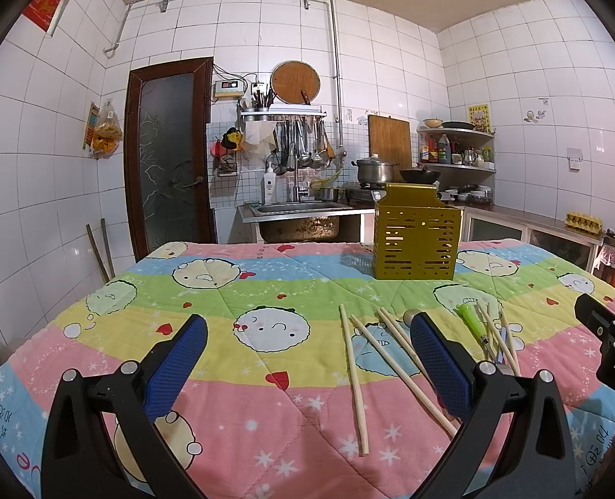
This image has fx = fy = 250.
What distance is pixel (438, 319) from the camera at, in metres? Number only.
0.282
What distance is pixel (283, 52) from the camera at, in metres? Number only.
1.417
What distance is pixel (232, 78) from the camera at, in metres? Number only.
1.376
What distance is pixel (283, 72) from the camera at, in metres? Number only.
1.452
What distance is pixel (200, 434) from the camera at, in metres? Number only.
0.138
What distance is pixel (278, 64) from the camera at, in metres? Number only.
1.438
